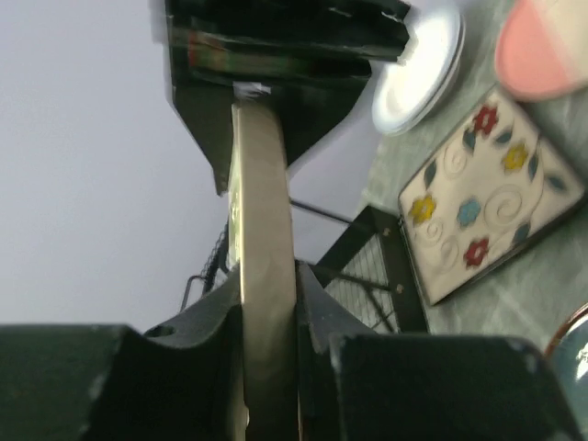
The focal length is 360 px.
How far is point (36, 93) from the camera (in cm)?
57.4
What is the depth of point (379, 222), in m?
0.525
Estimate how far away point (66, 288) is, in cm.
63.2
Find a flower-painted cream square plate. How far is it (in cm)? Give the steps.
Location: (494, 184)
Edge pixels: (411, 254), (545, 138)
Apparent span = sqrt((545 - 411)^2 + (254 - 138)^2) = 177 px
Actual span: about 20.7 cm
Depth = focal length * actual span / apparent span = 360 * 20.7 / 177 = 42.1 cm
